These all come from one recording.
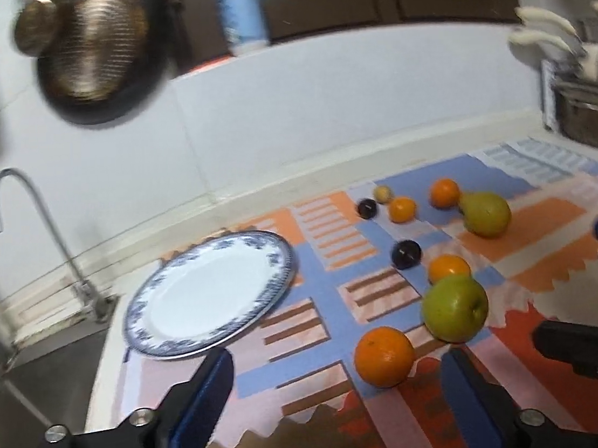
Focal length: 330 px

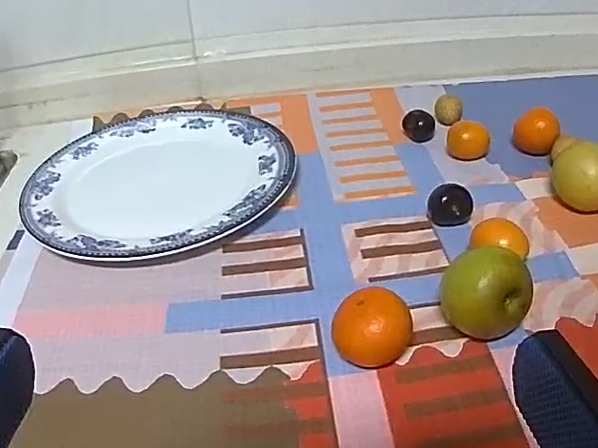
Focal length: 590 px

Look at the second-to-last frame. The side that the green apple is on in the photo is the right.
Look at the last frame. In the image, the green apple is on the right.
